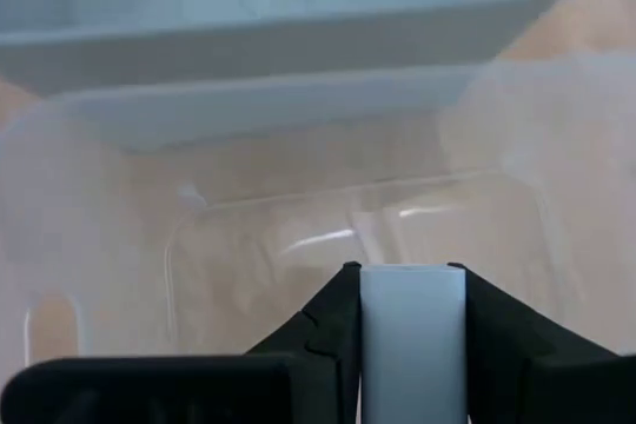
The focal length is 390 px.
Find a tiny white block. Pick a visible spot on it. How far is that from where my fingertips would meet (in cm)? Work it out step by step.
Where the fingertips would meet: at (403, 277), depth ≈ 10.9 cm
Tiny white block: at (412, 336), depth ≈ 8.0 cm
Forward = object depth - fingertip depth = 8.0 - 10.9 = -2.9 cm
Right of the fingertips ≈ -0.1 cm
Down from the fingertips ≈ 0.7 cm
Straight-line distance = sqrt(forward^2 + right^2 + down^2) = sqrt((-2.9)^2 + (-0.1)^2 + 0.7^2) = 3.0 cm
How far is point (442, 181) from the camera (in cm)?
18.4
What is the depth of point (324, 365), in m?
0.056
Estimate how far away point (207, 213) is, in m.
0.164
